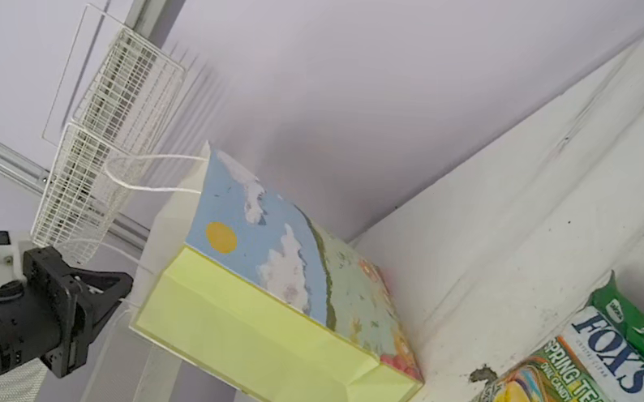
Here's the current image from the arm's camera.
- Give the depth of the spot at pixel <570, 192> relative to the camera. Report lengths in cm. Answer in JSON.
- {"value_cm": 51.1}
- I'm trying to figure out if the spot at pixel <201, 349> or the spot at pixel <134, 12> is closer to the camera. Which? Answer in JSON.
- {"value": "spot at pixel <201, 349>"}
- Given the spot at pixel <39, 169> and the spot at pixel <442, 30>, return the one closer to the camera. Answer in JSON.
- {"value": "spot at pixel <442, 30>"}
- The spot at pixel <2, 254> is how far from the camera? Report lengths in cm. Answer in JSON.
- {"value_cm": 47.4}
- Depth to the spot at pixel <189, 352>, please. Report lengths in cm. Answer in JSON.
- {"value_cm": 47.0}
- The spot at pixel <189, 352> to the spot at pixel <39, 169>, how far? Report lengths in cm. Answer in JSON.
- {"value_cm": 56.7}
